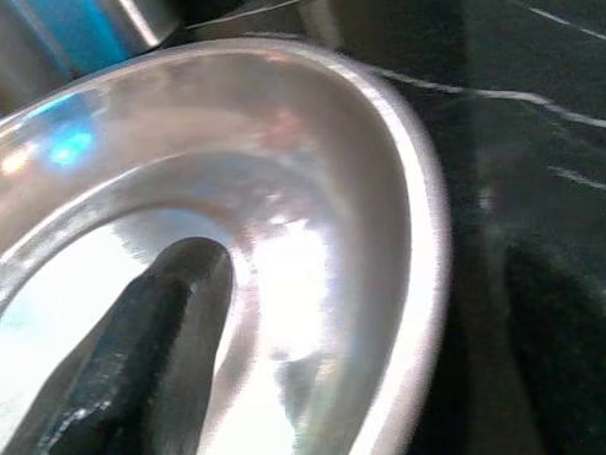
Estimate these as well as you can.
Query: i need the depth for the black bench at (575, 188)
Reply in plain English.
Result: The distance from the camera to the black bench at (575, 188) is 0.121 m.
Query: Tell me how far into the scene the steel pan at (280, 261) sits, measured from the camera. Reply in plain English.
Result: The picture puts the steel pan at (280, 261) at a depth of 0.145 m.
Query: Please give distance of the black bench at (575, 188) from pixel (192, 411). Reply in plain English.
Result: The segment joining the black bench at (575, 188) and pixel (192, 411) has a length of 0.104 m.
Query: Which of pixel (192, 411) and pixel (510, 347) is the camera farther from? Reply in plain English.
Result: Of pixel (192, 411) and pixel (510, 347), the one farther from the camera is pixel (510, 347).
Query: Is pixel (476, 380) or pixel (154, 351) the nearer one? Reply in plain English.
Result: Between pixel (154, 351) and pixel (476, 380), the nearer to the camera turns out to be pixel (154, 351).
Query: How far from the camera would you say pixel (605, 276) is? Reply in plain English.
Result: Judging by eye, pixel (605, 276) is 0.075 m from the camera.
